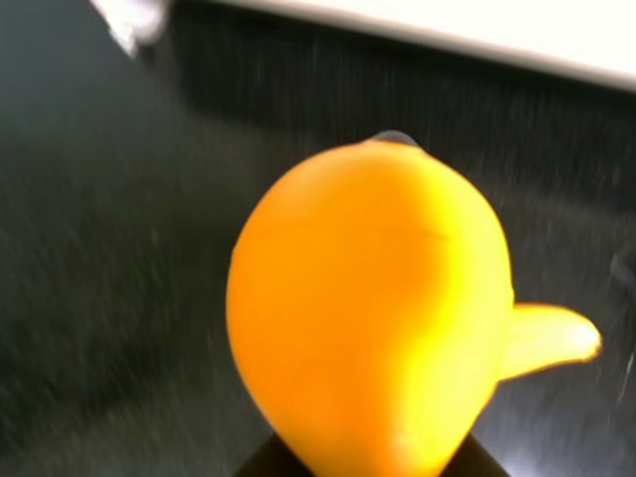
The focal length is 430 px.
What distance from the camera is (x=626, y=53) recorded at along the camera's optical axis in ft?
0.639

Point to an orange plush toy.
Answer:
(374, 312)

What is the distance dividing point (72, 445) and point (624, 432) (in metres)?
0.325

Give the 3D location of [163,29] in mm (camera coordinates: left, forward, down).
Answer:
(127, 362, -173)

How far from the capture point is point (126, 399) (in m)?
0.271

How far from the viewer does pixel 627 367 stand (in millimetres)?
241

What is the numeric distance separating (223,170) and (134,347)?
133mm

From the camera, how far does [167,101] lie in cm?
34.0

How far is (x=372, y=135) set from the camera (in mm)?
308

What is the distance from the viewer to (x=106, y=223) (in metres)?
0.312

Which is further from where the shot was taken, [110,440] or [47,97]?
[47,97]

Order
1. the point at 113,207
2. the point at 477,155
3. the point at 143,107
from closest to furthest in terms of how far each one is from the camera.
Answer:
the point at 477,155
the point at 113,207
the point at 143,107

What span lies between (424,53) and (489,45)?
121 mm

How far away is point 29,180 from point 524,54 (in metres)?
0.344

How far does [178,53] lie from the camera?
353 mm

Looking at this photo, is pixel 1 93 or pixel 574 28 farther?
pixel 1 93

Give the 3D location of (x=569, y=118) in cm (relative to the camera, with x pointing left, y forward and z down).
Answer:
(-17.9, 29.4, -8.6)

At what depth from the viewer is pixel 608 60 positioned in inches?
7.68
